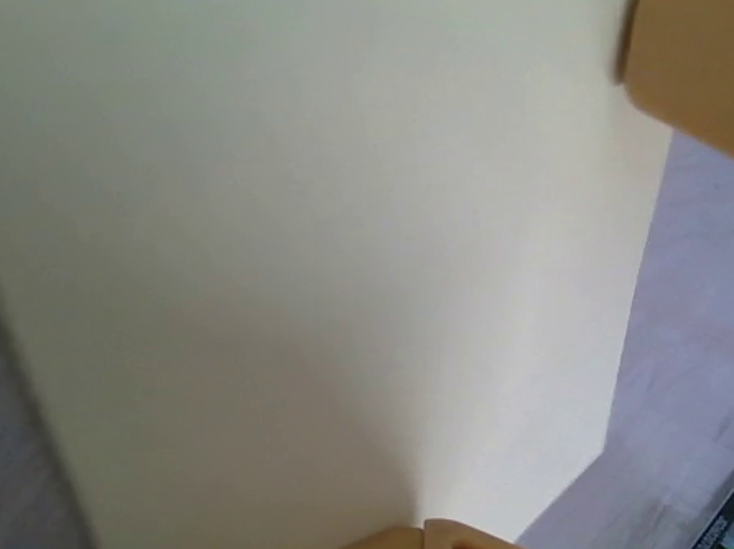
Q: Which is nearest the camera out of the spot at (535, 472) and the paper seen at (306, 222)?
A: The paper seen at (306, 222)
Q: In this picture, how far from the camera is the spot at (455, 178)?
A: 6.7 cm
Q: Tell me how far into the scene the spot at (384, 515) sits, measured from the camera.
A: 8.5 cm
Q: Tell me the distance between the camera and the spot at (394, 424).
A: 7.8 cm
Q: How far away does the spot at (562, 244) sit from the point where this was shot?
A: 9.0 cm
Q: Need depth of the spot at (491, 472) from the camera.
A: 10.5 cm
